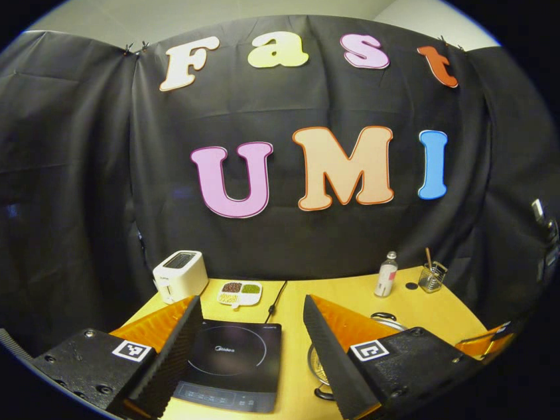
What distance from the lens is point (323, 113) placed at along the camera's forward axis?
1.996 ft

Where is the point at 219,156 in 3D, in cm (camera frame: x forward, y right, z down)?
(69.9, -20.7, -21.1)

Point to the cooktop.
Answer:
(233, 364)

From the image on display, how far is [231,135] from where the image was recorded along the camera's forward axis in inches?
26.38

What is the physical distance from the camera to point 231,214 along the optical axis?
2.458 ft

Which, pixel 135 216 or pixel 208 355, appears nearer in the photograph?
pixel 208 355

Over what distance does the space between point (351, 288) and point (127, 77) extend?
1425mm

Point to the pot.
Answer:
[318, 367]

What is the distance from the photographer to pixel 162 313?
10.4 cm

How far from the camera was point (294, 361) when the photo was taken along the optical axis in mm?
390

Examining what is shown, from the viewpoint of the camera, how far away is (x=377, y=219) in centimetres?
69.7

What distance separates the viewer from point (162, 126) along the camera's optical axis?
697 millimetres

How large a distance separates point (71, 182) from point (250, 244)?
740 millimetres

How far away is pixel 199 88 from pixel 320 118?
47.3 cm

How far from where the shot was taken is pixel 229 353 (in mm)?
379

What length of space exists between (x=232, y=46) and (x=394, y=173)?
2.655ft

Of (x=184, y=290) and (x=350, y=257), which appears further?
(x=350, y=257)

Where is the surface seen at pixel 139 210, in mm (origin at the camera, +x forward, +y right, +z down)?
(779, -607, 5)
